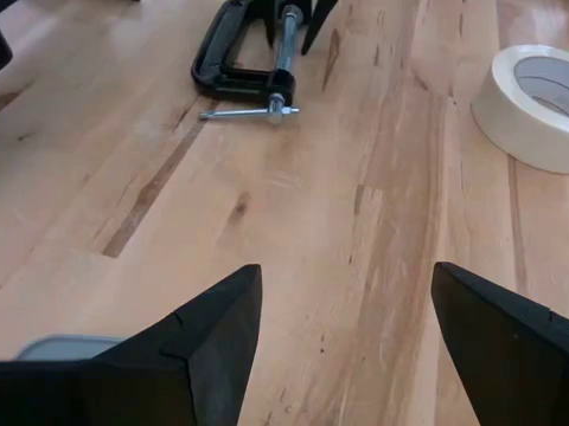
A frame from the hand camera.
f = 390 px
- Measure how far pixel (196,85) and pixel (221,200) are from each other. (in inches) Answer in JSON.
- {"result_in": 4.5}
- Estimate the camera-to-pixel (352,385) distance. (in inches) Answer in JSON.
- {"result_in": 7.2}
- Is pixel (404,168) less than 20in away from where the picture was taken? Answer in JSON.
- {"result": true}
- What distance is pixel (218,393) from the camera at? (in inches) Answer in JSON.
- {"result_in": 2.9}
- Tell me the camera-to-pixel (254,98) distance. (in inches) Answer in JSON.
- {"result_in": 11.4}
